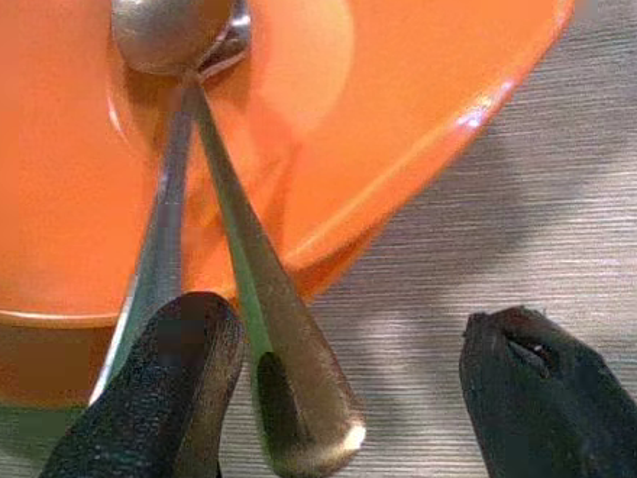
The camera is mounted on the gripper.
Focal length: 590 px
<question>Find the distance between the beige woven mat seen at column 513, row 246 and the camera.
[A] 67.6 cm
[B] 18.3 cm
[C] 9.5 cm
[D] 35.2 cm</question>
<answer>B</answer>
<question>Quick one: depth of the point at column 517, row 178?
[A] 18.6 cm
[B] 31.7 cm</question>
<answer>A</answer>
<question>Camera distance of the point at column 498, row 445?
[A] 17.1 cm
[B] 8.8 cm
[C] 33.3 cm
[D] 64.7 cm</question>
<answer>B</answer>
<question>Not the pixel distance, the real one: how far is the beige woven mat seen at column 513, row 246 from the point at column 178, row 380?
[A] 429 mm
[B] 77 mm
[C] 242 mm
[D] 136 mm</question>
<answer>D</answer>
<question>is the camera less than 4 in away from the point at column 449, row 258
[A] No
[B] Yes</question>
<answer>A</answer>
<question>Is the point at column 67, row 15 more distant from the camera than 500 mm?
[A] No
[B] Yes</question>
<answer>A</answer>
